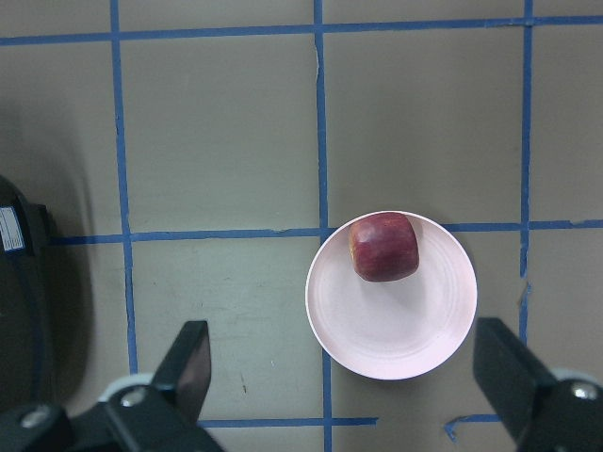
<question>Guess how far the spot at (14, 185) is from the lens.</question>
<answer>52.8 cm</answer>
<question>How far into the scene is the spot at (406, 216), counting from the camera?</question>
<answer>50.3 cm</answer>
<question>Next, the distance between the spot at (110, 233) and the spot at (227, 363).</question>
<answer>21.4 cm</answer>
<question>In this picture, how far from the camera is the spot at (138, 160)?</question>
<answer>52.7 cm</answer>
<question>Determine the distance from the spot at (138, 160) to the spot at (367, 301).</question>
<answer>32.3 cm</answer>
